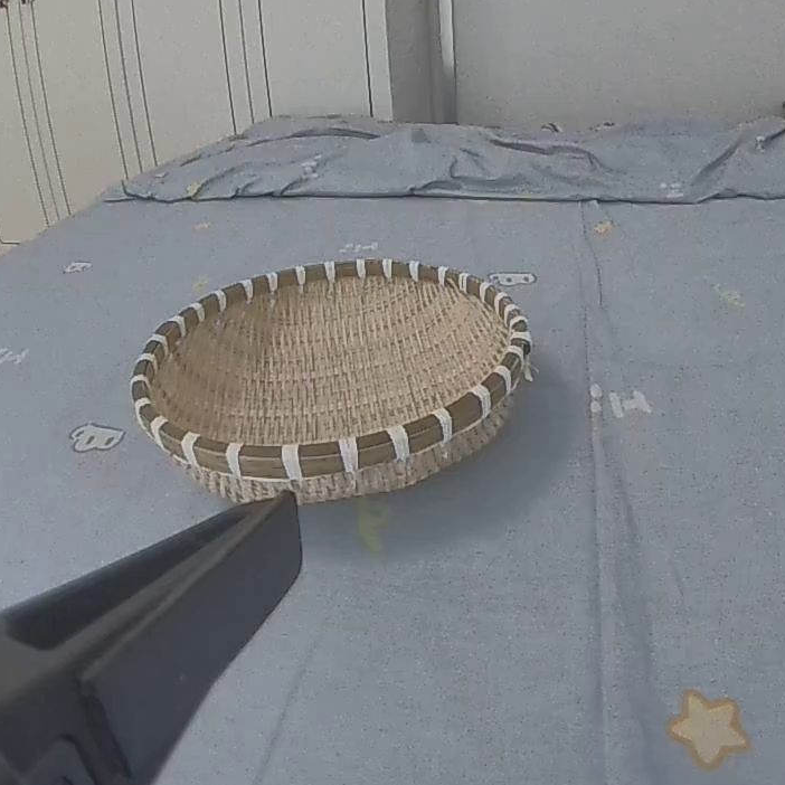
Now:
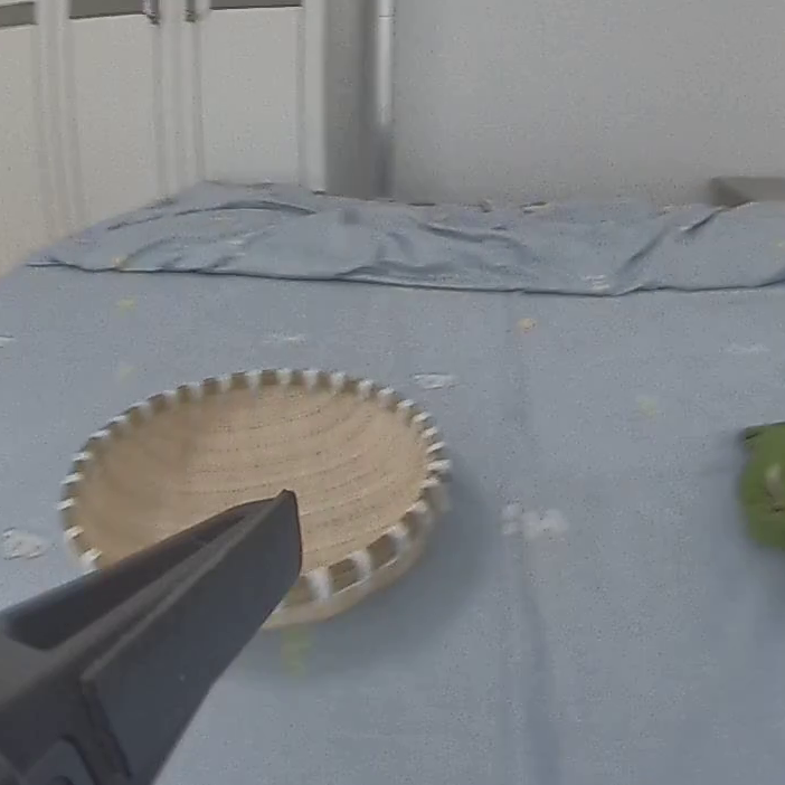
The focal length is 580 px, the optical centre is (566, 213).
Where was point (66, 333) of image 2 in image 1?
[142, 255]
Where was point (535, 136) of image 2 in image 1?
[601, 64]
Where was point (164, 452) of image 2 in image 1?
[239, 342]
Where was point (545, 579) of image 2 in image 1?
[632, 457]
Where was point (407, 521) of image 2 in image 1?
[490, 384]
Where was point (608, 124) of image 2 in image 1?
[676, 49]
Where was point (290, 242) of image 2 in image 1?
[361, 161]
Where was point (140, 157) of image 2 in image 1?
[209, 99]
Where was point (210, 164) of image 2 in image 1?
[279, 102]
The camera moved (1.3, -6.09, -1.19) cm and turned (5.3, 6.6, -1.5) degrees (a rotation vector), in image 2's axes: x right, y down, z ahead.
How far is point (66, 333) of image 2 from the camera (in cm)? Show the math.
Match in image 1: (142, 255)
Lens distortion: too large to triangulate
Depth ≈ 61.9 cm
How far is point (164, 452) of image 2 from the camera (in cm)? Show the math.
Match in image 1: (239, 342)
Lens distortion: too large to triangulate
Depth ≈ 40.2 cm
